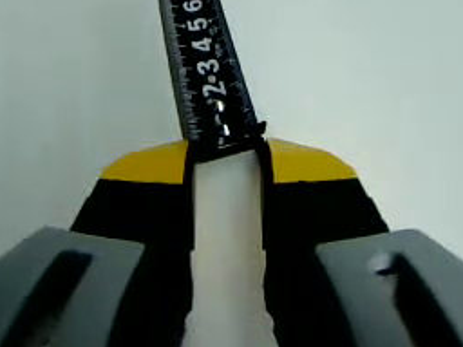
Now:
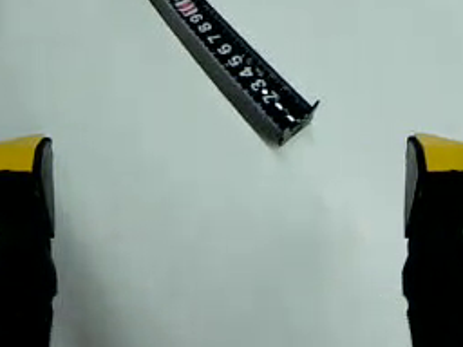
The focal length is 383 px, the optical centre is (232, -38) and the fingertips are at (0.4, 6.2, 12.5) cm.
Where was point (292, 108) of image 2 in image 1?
[233, 116]
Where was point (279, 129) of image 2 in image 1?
[199, 137]
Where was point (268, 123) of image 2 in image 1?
[193, 124]
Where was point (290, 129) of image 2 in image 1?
[219, 145]
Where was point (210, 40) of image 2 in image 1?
out of view
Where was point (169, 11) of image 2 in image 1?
out of view
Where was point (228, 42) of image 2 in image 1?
out of view
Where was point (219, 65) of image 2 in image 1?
[172, 25]
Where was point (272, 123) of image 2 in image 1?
[194, 126]
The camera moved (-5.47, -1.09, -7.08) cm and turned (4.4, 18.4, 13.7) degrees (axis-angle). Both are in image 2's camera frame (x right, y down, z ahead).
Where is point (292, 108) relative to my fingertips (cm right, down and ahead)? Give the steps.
Match in image 1: (233, 116)
Lens distortion: noticeable, but triangulation still works here
Corrected for the turn = (233, 116) rotated by (-4.4, -18.4, -13.7) degrees = (149, 168)
Parallax in x = 149 - 292 = -143 px
Pixels from centre = 149 - 232 = -83 px
Depth = (focal length * move right - pixels from centre * move ahead) / parallax = (383 * (-5.47) - (-83) * (-7.08)) / (-143) = (-2095.01 - 587.64) / (-143) = -2682.65 / (-143) = 18.8 cm
Right of the camera ~ 3.1 cm
Down from the camera ~ 7.6 cm
From the fingertips = (right, down, depth) - fingertips = (3.1, 7.6, 18.8) - (0.4, 6.2, 12.5) = (2.7, 1.4, 6.3) cm
Would closing now pinch that exact spot? no
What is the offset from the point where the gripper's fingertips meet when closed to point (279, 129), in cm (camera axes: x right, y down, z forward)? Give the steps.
Match in image 1: (199, 137)
Lens distortion: noticeable, but triangulation still works here
Corrected for the turn = (199, 137) rotated by (-4.4, -18.4, -13.7) degrees = (117, 206)
Parallax in x = 117 - 279 = -162 px
Pixels from centre = 117 - 232 = -115 px
Depth = (focal length * move right - pixels from centre * move ahead) / parallax = (383 * (-5.47) - (-115) * (-7.08)) / (-162) = (-2095.01 - 814.2) / (-162) = -2909.21 / (-162) = 18.0 cm
Right of the camera ~ 2.4 cm
Down from the camera ~ 8.5 cm
From the fingertips = (right, down, depth) - fingertips = (2.4, 8.5, 18.0) - (0.4, 6.2, 12.5) = (2.0, 2.3, 5.5) cm
Would closing now pinch that exact spot? no
